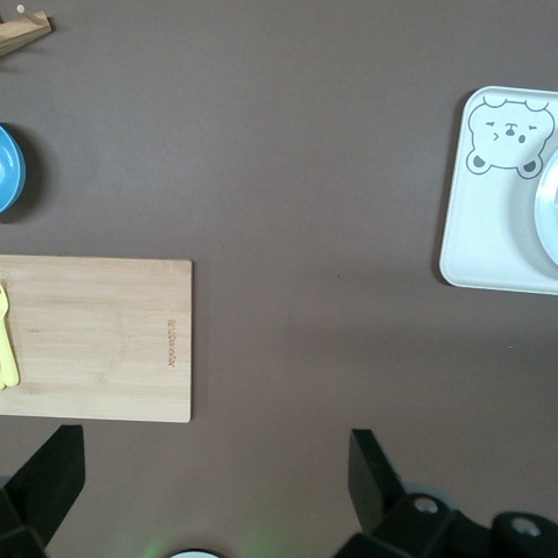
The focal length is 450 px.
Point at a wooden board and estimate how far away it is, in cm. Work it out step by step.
Position in the image: (100, 326)
Edge pixels: (70, 417), (75, 258)
Size in pixels = sqrt((75 - 70)^2 + (417 - 258)^2) = 159 px
Physical size ≈ 23.5 cm
Distance from the camera = focal length * physical size / size in pixels = 450 * 23.5 / 159 = 66.5 cm
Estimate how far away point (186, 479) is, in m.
0.686
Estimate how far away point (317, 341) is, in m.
0.649
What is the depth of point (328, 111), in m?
0.596
